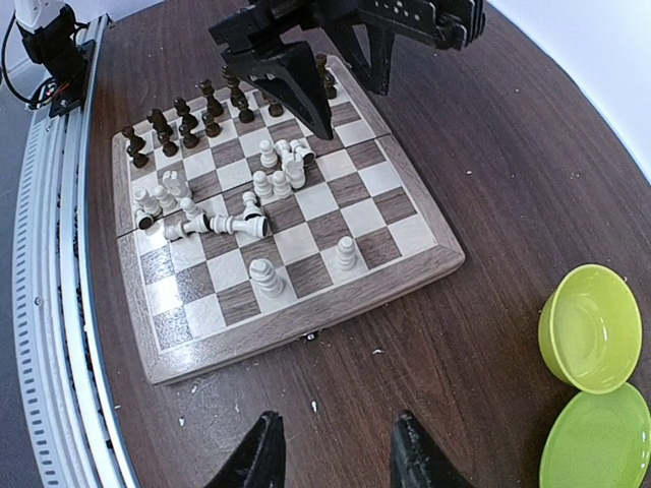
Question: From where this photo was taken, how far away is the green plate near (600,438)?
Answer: Somewhere near 22.7 cm.

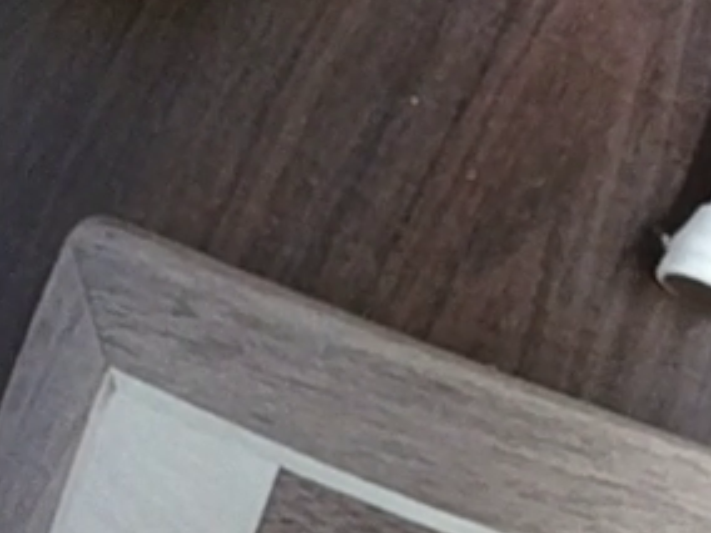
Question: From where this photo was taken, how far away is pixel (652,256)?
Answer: Somewhere near 14.9 cm.

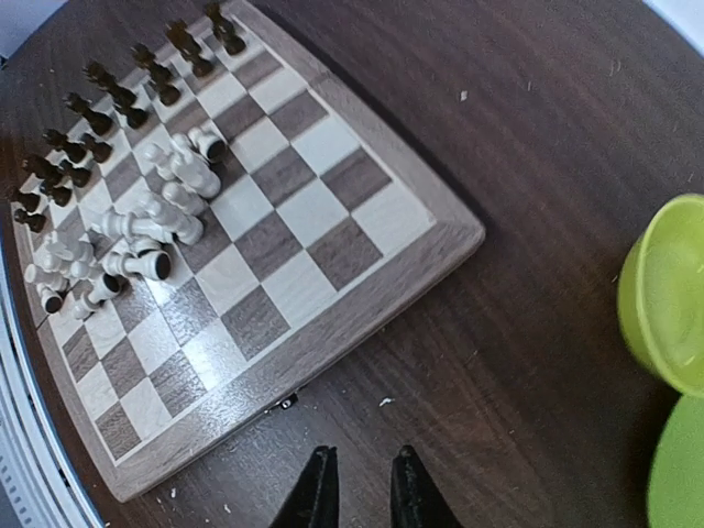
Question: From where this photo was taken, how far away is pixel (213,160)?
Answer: Somewhere near 21.3 cm.

